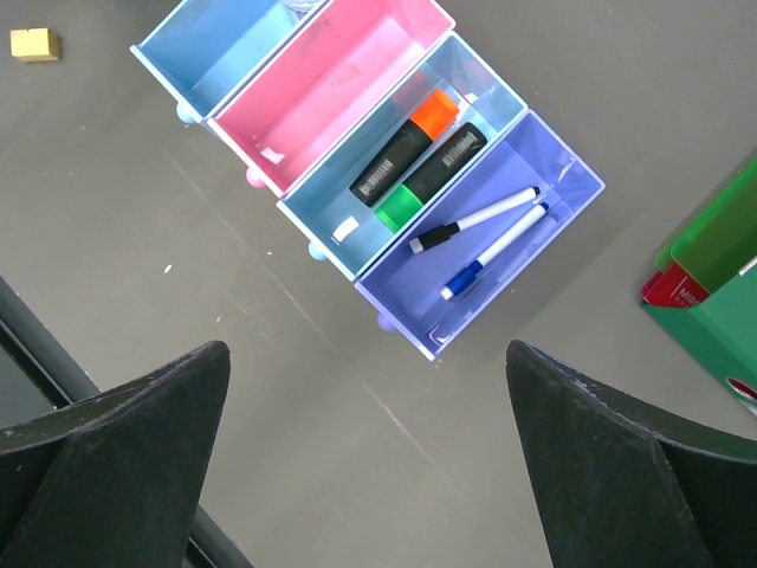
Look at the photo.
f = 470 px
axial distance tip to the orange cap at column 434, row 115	257 mm.
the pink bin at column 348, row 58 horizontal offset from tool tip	Left by 20 mm.
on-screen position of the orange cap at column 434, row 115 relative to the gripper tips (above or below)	Above.
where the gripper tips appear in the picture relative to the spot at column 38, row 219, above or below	Below.
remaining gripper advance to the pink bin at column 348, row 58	308 mm.
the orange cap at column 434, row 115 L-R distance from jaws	Right by 49 mm.
